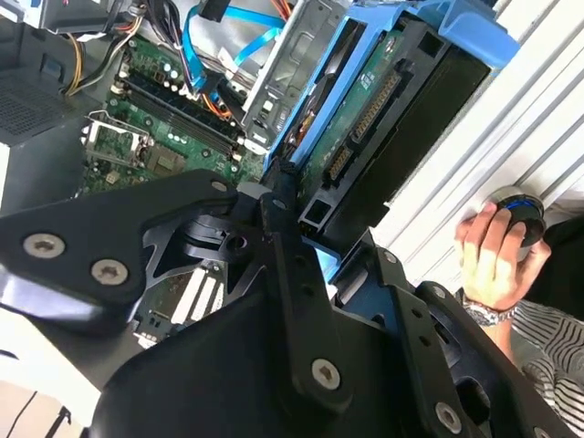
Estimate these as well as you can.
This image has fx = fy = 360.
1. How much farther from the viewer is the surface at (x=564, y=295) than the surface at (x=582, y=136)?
25.4 centimeters.
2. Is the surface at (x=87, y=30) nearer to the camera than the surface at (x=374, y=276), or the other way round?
The surface at (x=374, y=276).
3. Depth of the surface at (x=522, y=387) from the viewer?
8.8 centimeters.
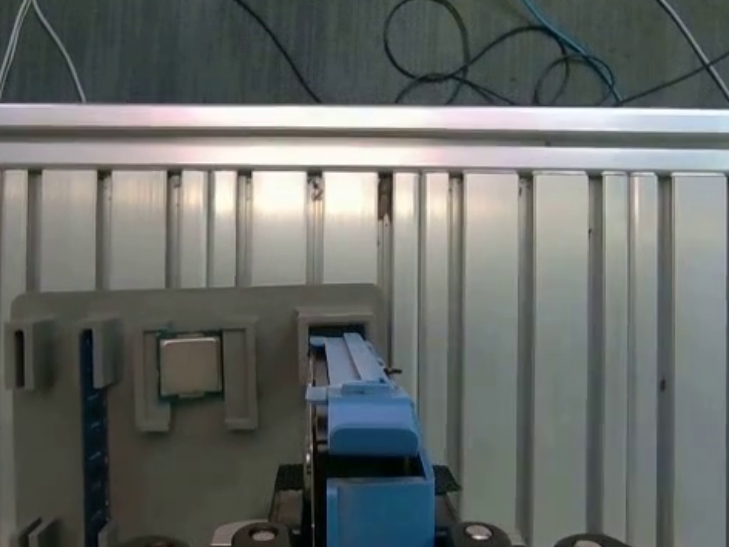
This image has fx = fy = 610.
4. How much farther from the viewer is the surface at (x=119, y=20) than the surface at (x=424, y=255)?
80.4 centimeters.
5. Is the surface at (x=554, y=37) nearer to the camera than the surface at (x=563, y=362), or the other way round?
The surface at (x=563, y=362).
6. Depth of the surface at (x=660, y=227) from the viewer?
36.4 centimeters.
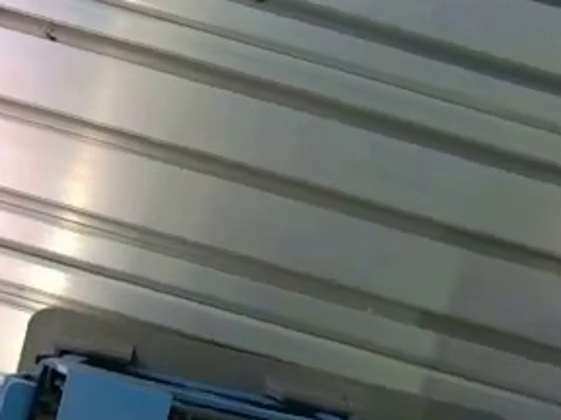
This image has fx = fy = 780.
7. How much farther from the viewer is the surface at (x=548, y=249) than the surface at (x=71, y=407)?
19.9 centimeters.
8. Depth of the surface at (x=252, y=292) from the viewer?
35.0 centimeters.
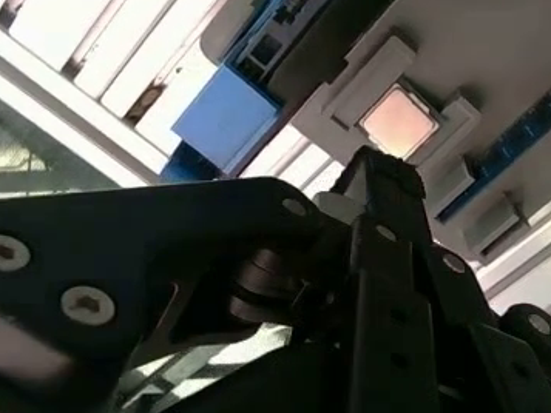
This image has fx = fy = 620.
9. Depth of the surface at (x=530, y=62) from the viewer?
30.4 centimeters.
